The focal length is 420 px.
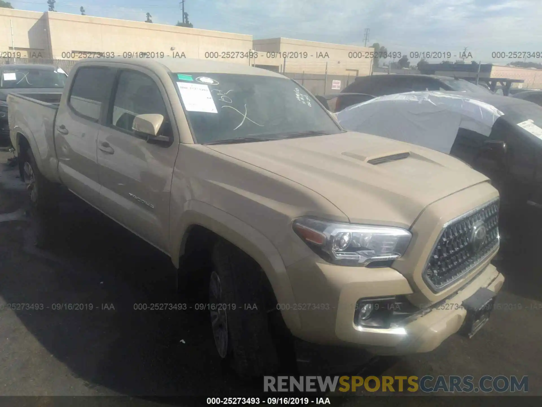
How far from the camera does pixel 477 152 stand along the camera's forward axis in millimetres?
4711

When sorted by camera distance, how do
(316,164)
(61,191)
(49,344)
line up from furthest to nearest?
(61,191), (49,344), (316,164)

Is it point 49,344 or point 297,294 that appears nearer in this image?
point 297,294

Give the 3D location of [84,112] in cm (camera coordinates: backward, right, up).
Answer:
(-399, -177, 86)

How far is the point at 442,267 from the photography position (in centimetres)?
222

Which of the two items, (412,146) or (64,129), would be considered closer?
(412,146)

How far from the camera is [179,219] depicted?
271 centimetres

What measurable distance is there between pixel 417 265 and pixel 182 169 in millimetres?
1541

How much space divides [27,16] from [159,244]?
36657mm

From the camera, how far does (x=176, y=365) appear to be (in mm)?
2820

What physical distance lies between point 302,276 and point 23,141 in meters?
4.84

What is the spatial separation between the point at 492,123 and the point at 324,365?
363cm

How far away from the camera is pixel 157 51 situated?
36.5 m

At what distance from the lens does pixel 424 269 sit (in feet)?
6.82

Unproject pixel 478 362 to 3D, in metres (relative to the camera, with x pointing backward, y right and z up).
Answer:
(-2.99, 1.48, -1.13)

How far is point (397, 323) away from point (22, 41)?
38.2m

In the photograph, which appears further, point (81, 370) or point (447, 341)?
point (447, 341)

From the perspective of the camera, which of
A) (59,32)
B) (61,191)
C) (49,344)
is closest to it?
(49,344)

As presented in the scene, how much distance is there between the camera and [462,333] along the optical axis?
91.7 inches

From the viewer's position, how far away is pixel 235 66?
3.76 m

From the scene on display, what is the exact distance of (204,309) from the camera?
3434 mm

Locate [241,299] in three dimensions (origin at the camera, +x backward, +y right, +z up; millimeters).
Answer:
(-2381, -169, -541)

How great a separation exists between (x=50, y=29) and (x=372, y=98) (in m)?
31.9
